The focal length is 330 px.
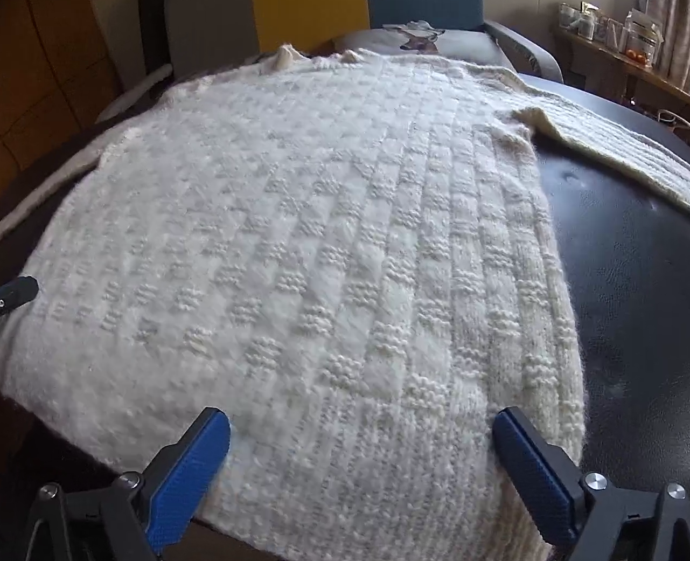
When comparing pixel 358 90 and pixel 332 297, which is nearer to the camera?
pixel 332 297

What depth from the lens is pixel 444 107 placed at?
0.258m

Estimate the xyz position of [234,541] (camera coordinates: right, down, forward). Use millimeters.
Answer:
(-45, 100, 94)

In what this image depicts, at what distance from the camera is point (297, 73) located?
1.200ft

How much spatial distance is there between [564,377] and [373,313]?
0.277 ft

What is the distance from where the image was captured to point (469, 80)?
0.309 meters

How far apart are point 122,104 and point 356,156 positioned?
1.019 metres

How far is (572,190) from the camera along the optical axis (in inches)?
6.94

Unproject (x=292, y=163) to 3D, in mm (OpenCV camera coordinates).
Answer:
(-36, -80, 214)

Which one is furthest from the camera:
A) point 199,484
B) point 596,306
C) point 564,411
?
point 596,306

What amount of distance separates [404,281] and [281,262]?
2.32 inches

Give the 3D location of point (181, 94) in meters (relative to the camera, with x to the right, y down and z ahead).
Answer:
(-0.238, -0.278, 0.385)

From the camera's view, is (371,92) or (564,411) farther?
(371,92)

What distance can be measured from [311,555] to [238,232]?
0.517ft

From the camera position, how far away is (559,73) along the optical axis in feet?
1.651

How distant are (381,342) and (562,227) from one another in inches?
4.88

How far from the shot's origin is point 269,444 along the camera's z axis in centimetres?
10.7

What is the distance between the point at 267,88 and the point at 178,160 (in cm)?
16.5

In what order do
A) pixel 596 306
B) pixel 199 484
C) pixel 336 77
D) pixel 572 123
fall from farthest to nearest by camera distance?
pixel 336 77 → pixel 572 123 → pixel 596 306 → pixel 199 484

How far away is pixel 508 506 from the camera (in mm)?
82

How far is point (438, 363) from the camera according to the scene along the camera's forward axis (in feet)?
0.394

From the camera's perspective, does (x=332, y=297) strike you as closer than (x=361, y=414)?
No

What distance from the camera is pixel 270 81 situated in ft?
1.181
